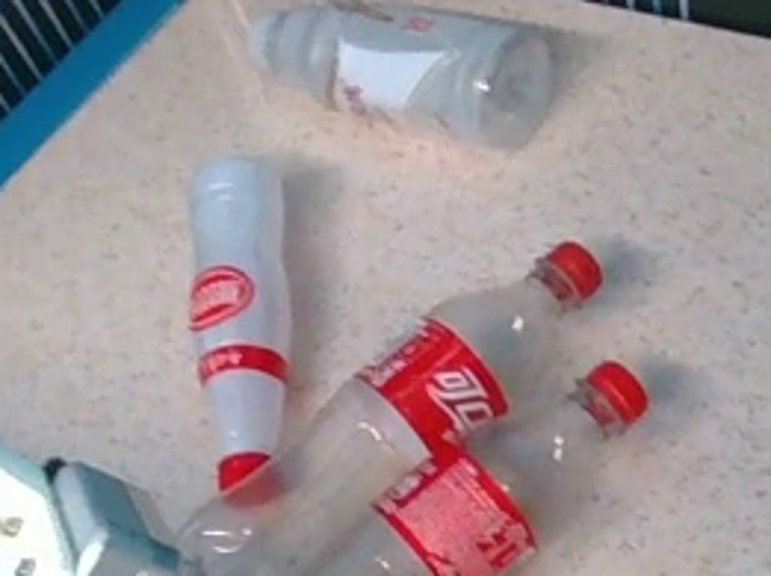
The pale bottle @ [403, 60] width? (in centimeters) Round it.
7 cm

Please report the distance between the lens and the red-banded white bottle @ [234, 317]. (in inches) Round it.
24 in

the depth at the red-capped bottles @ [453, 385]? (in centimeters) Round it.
52 cm

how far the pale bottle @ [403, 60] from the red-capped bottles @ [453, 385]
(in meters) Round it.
0.23 m

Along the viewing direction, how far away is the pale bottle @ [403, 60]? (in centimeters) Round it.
66 cm

